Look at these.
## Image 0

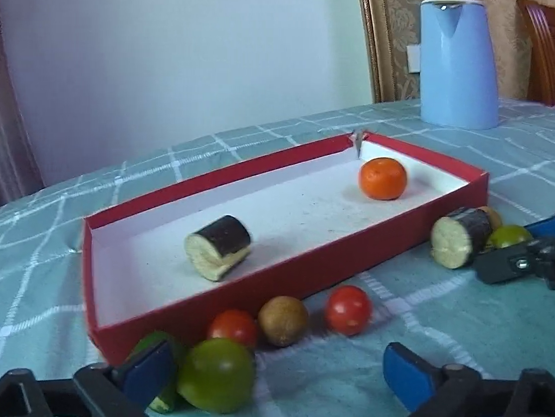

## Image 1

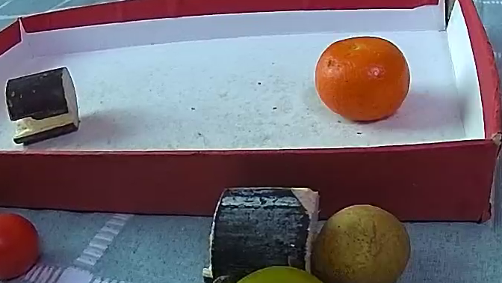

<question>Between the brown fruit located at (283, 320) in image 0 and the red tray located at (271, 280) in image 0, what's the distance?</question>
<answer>1 inch</answer>
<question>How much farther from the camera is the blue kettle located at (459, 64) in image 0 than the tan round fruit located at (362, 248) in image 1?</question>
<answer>14 inches</answer>
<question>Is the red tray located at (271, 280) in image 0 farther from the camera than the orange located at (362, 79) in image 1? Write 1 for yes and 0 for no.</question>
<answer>0</answer>
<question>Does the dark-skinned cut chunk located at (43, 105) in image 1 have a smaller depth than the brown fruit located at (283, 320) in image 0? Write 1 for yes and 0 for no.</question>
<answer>0</answer>
